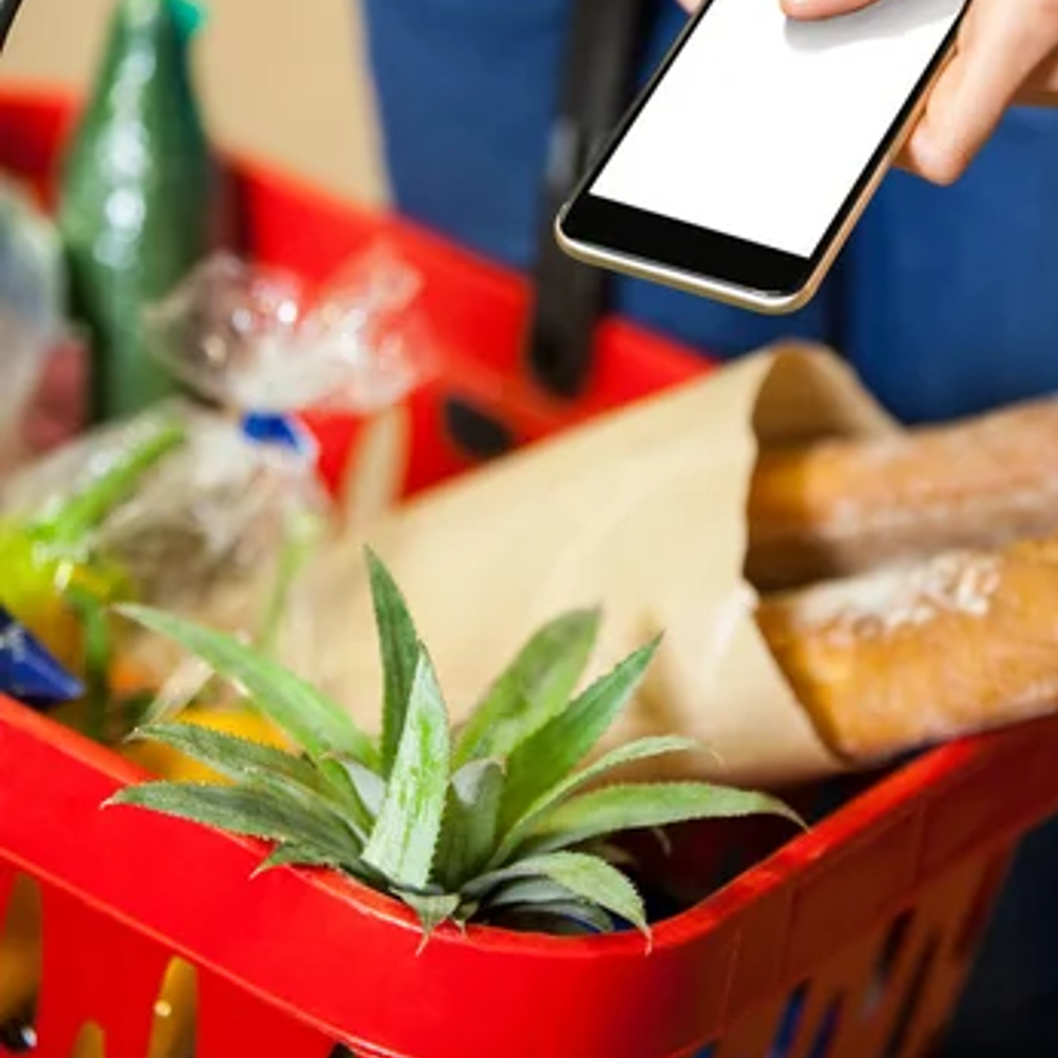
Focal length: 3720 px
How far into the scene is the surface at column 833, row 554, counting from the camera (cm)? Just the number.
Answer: 124.3
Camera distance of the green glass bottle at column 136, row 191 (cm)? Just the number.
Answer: 148.5
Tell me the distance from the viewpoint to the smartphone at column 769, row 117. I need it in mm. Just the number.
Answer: 1079
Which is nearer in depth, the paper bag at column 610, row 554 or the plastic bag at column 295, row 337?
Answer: paper bag
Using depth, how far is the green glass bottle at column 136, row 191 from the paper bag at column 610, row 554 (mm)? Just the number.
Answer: 332
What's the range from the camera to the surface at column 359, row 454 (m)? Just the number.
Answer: 1.478
